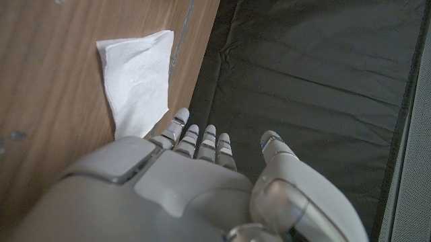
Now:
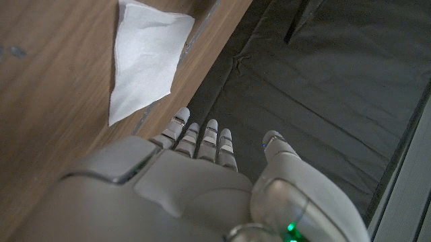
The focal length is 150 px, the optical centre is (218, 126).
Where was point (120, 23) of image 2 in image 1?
[105, 68]
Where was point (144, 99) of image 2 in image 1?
[146, 125]
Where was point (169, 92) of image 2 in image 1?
[167, 109]
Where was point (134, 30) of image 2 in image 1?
[119, 67]
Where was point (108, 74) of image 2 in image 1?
[107, 118]
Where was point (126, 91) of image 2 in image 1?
[127, 126]
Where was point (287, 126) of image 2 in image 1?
[290, 103]
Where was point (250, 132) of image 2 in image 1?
[254, 120]
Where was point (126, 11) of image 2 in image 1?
[107, 55]
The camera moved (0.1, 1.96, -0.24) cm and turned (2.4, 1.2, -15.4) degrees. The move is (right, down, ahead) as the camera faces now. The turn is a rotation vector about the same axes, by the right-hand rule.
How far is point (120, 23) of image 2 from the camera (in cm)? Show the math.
In image 1: (105, 68)
Lens distortion: small, but non-square pixels can throw off triangulation
Estimated depth ≈ 14.7 cm
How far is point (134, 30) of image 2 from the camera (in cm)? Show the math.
In image 1: (119, 67)
Lens distortion: small, but non-square pixels can throw off triangulation
Estimated depth ≈ 16.7 cm
